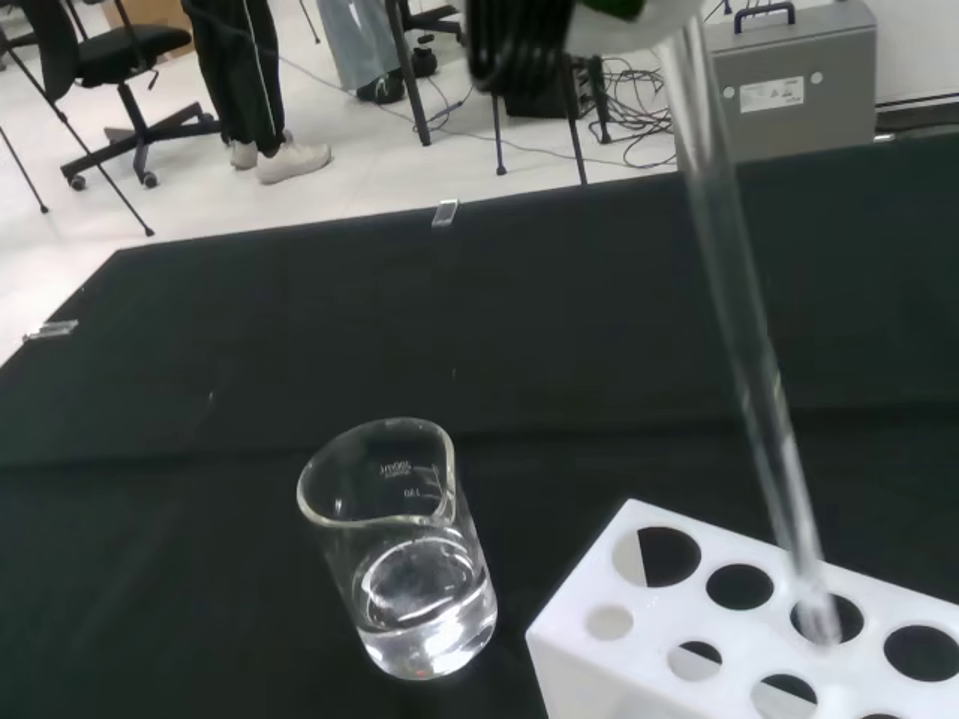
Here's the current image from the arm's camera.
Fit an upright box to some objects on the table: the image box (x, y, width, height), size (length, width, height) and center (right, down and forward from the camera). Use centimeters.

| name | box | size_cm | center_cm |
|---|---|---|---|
| glass beaker | [297, 418, 200, 262] | [6.6, 6.5, 9.9] | [-3.2, 8.7, 40.4] |

